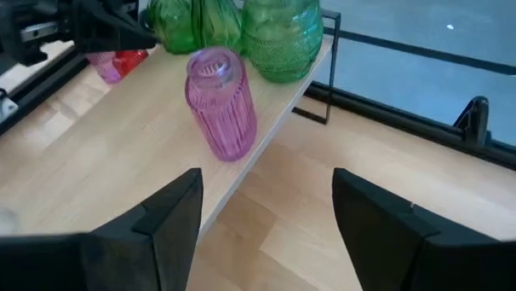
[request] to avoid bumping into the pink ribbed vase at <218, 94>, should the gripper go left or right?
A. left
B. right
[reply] B.
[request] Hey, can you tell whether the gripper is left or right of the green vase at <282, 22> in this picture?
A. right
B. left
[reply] B.
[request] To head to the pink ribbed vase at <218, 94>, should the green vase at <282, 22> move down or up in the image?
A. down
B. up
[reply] A.
